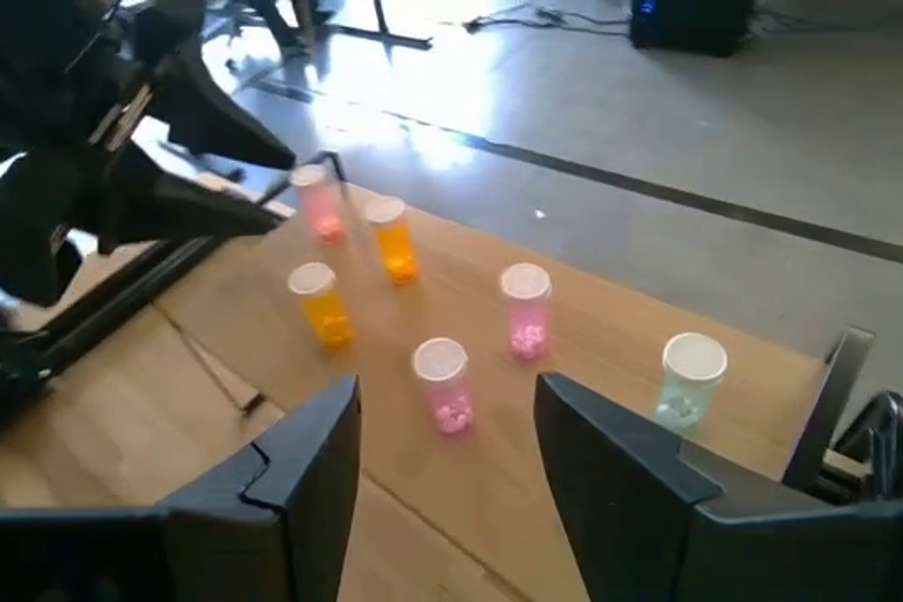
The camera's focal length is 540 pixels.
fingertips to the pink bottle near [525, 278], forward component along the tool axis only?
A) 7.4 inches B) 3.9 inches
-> A
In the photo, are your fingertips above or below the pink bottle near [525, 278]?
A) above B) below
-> B
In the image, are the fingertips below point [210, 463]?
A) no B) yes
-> A
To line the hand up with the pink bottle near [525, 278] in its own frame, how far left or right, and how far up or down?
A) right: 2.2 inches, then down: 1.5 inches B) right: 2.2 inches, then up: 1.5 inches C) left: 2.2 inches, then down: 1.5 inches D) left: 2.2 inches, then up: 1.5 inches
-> A
